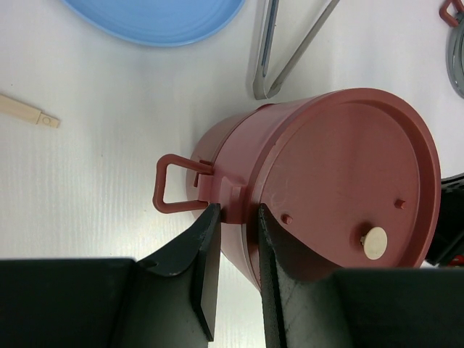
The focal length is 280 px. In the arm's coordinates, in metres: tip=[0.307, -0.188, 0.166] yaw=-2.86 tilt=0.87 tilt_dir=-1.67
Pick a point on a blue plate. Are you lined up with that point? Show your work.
Blue plate: pixel (168, 23)
Where the gripper would land if it went straight down: (237, 210)
Offset right in the image ≈ -0.009 m
Offset up in the image ≈ 0.152 m
Image right, in the arm's axes = (cos(yaw), sin(yaw)) = (cos(-2.86), sin(-2.86)) = (-0.961, -0.278)
Image up, in the arm's axes = (-sin(yaw), cos(yaw)) = (0.278, -0.961)
Move = offset right · image right + offset up · image up = -0.009 · (-0.961, -0.278) + 0.152 · (0.278, -0.961) = (0.051, -0.144) m
New position = tip + move = (0.307, -0.188) + (0.051, -0.144) = (0.358, -0.332) m
Distance to move = √(0.051² + (-0.144)²) = 0.153 m
Lined up (within 0.02 m)? 0.153 ≥ 0.02, so no
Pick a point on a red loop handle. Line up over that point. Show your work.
Red loop handle: pixel (201, 168)
Where the gripper would land if it went straight down: (237, 210)
Offset right in the image ≈ -0.008 m
Offset up in the image ≈ 0.020 m
Image right, in the arm's axes = (cos(yaw), sin(yaw)) = (cos(-2.86), sin(-2.86)) = (-0.961, -0.278)
Image up, in the arm's axes = (-sin(yaw), cos(yaw)) = (0.278, -0.961)
Move = offset right · image right + offset up · image up = -0.008 · (-0.961, -0.278) + 0.020 · (0.278, -0.961) = (0.013, -0.017) m
New position = tip + move = (0.307, -0.188) + (0.013, -0.017) = (0.320, -0.205) m
Distance to move = √(0.013² + (-0.017)²) = 0.021 m
Already lined up (within 0.02 m)? 0.021 ≥ 0.02, so no
